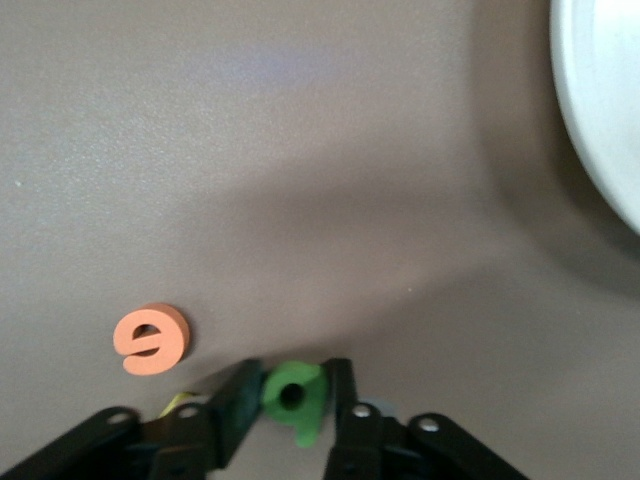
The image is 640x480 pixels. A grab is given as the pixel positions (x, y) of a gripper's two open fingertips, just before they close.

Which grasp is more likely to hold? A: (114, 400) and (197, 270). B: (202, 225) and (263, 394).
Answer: A

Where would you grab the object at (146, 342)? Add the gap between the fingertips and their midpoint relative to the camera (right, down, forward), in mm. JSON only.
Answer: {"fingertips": [[106, 293], [204, 373]], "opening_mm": 48, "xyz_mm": [-64, 36, 147]}

